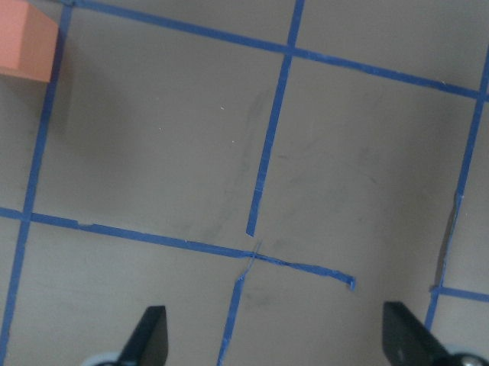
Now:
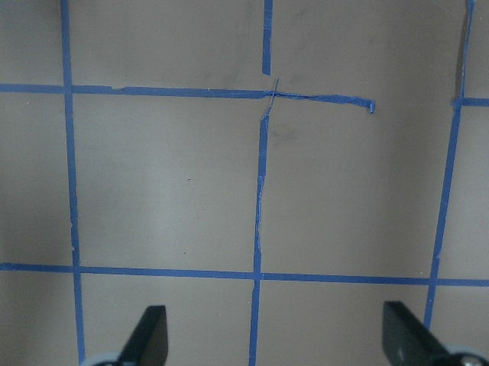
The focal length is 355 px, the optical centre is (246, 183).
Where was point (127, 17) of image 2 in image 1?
[111, 154]
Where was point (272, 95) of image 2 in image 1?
[252, 257]
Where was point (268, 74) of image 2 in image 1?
[252, 235]
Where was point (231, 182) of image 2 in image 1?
[192, 342]
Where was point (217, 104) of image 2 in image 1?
[192, 257]
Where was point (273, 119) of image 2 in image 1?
[249, 281]
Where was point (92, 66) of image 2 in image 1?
[59, 196]
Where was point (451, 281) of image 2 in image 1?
out of view
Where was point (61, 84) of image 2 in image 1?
[20, 209]
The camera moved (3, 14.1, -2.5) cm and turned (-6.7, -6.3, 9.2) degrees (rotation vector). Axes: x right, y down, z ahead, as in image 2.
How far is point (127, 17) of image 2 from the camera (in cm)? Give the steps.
Same point in image 1: (111, 154)
Lens distortion: small
Corrected for the turn = (111, 154) rotated by (6.7, 6.3, -9.2) degrees = (146, 132)
Disparity in y = 132 - 17 = 115 px
Pixels from centre = 132 - 183 = -51 px
Depth = (focal length × move down - pixels from centre × move ahead) / disparity = (355 × 14.1 - (-51) × (-2.5)) / 115 = (5005.5 - 127.5) / 115 = 4878 / 115 = 42.4 cm
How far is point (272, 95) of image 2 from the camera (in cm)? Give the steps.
Same point in image 1: (252, 257)
Lens distortion: small
Corrected for the turn = (252, 257) rotated by (6.7, 6.3, -9.2) degrees = (299, 210)
Disparity in y = 210 - 95 = 115 px
Pixels from centre = 210 - 183 = 27 px
Depth = (focal length × move down - pixels from centre × move ahead) / disparity = (355 × 14.1 - 27 × (-2.5)) / 115 = (5005.5 - (-67.5)) / 115 = 5073 / 115 = 44.1 cm
